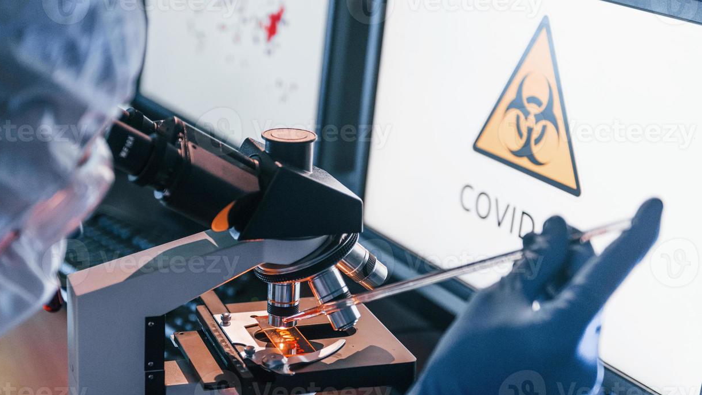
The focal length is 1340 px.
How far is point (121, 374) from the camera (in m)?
0.855
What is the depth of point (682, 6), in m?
0.837
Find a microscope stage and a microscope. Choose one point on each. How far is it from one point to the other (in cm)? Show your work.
Microscope stage: at (317, 376), depth ≈ 84.5 cm
Microscope: at (224, 365), depth ≈ 87.1 cm
Offset in the image plane ≈ 6.0 cm
Depth offset = 87.1 − 84.5 = 2.6 cm
Distance = √(offset in the image plane² + depth offset²) = √(6.0² + 2.6²) = 6.5 cm
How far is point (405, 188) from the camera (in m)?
1.135
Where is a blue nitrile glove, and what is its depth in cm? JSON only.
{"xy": [507, 365], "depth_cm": 74.8}
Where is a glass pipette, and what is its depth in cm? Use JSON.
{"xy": [443, 273], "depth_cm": 80.5}
